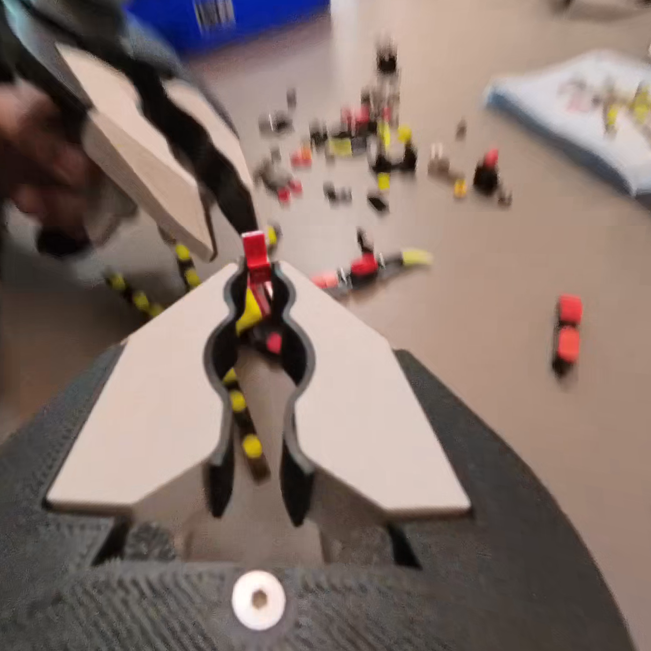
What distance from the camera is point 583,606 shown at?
6.1 cm

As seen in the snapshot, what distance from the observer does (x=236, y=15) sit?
43.4 centimetres

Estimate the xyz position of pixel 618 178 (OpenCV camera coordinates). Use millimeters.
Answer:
(172, -90, 287)

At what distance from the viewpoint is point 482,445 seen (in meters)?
0.08

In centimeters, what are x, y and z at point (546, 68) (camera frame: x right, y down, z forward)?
(17.1, -20.7, 36.5)

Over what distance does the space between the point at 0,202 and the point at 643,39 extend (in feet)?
1.62

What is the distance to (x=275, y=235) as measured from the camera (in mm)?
279

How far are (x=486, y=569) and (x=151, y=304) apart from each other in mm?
226

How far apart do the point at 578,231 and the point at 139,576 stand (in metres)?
0.29

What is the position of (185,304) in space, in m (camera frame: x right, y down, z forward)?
(-0.036, -0.005, 0.104)

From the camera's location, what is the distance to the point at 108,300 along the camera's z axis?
0.26 m

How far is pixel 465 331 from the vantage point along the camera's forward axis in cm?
23.6

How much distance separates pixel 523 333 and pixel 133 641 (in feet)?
0.73

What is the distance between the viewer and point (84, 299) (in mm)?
260

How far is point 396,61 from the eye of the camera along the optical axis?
384 millimetres

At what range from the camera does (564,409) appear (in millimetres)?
212

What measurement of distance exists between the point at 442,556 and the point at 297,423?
0.03 metres
